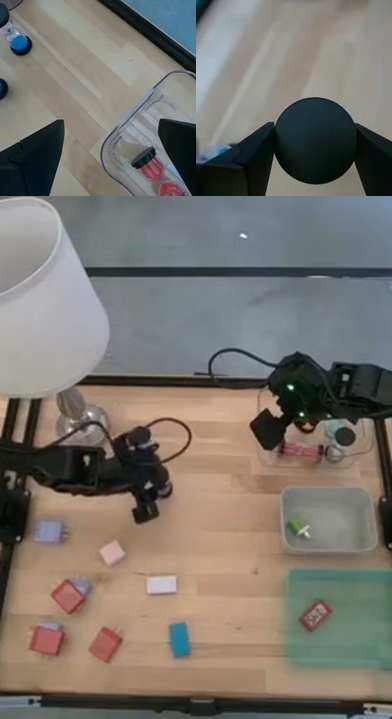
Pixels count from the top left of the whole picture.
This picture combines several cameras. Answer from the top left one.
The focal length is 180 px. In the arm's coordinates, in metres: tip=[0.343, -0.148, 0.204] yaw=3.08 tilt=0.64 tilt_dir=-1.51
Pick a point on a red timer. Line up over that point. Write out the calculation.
Red timer: at (152, 166)
Going straight down, the gripper lands at: (114, 140)
Offset right in the image ~ 0.058 m
Offset up in the image ~ -0.042 m
Image right, in the arm's axes = (cos(yaw), sin(yaw)) = (cos(3.08), sin(3.08)) = (-0.998, 0.062)
Image up, in the arm's axes = (-sin(yaw), cos(yaw)) = (-0.062, -0.998)
Move = offset right * image right + offset up * image up = 0.058 * (-0.998, 0.062) + (-0.042) * (-0.062, -0.998) = (-0.055, 0.046) m
Target = tip + move = (0.343, -0.148) + (-0.055, 0.046) = (0.288, -0.102) m
Length of the move = sqrt((-0.055)**2 + 0.046**2) = 0.072 m
Lined up to begin with (within 0.02 m)? 0.072 >= 0.02, so no
